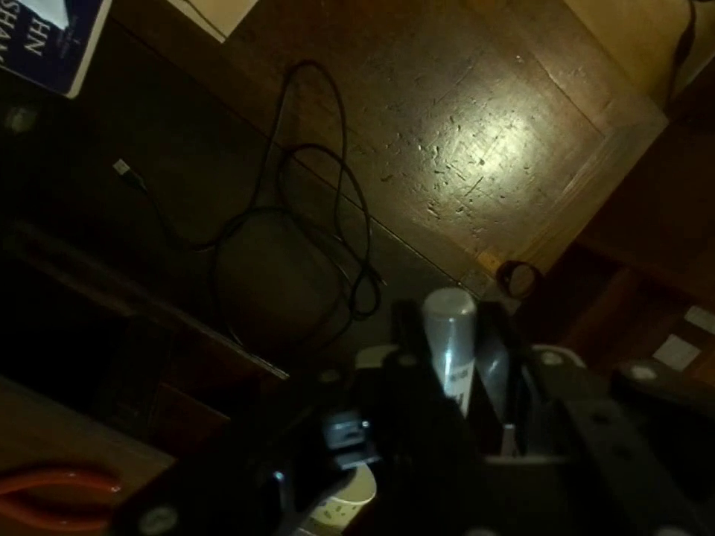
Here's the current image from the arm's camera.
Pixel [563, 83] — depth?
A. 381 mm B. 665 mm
B
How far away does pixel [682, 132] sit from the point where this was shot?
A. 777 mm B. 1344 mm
B
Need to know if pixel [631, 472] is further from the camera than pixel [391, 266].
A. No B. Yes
A
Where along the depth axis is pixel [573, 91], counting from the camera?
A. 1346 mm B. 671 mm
B
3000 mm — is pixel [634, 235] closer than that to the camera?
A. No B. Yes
B
